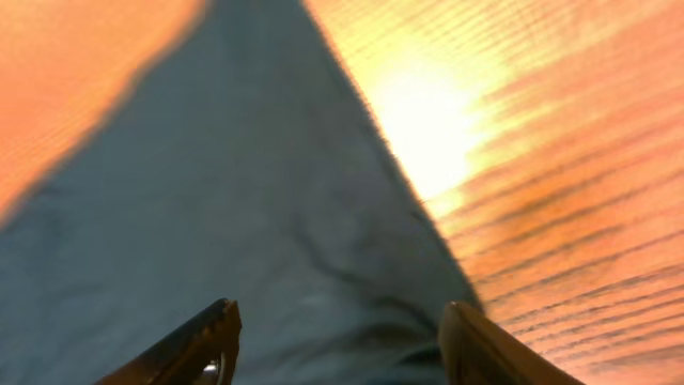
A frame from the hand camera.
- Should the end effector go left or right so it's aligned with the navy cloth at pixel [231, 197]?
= left
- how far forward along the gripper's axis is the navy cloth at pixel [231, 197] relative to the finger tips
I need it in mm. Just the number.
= 106
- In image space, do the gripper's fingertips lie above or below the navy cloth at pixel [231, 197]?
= below
